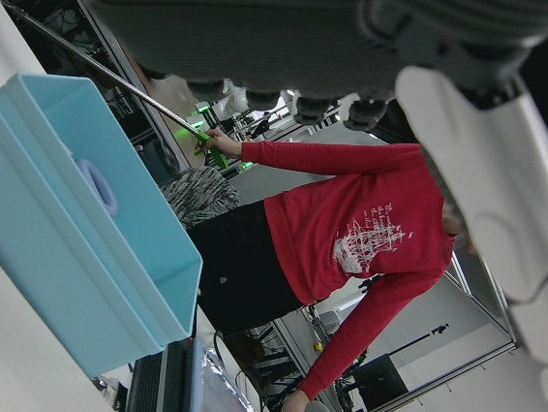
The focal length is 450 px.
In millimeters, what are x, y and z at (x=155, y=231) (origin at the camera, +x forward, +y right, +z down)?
(678, -180, 38)

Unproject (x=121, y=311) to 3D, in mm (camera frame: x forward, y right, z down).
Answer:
(486, -166, 115)

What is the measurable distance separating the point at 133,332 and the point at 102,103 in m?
0.33

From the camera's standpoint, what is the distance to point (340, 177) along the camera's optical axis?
53.21 inches

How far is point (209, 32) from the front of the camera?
0.08 m

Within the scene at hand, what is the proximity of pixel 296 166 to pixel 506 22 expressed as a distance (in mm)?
1330

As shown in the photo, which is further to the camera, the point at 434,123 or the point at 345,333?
the point at 345,333

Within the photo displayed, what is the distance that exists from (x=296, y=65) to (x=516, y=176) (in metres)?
0.04

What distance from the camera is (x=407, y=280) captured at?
4.202 feet

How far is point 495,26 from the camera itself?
63 mm

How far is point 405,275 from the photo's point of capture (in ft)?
4.23

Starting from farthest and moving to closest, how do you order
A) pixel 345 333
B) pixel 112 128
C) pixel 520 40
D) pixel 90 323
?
1. pixel 345 333
2. pixel 112 128
3. pixel 90 323
4. pixel 520 40

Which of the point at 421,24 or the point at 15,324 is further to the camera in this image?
the point at 15,324

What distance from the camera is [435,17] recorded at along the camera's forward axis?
65 millimetres

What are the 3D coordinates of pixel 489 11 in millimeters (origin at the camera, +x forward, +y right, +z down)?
(62, 30, -27)

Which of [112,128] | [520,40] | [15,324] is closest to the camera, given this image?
[520,40]

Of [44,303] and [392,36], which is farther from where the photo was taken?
[44,303]

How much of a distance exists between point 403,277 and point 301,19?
4.223 ft

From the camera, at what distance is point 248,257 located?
129.8cm

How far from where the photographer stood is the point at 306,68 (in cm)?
8.9

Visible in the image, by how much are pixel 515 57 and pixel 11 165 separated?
18.60 inches

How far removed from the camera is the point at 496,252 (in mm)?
84
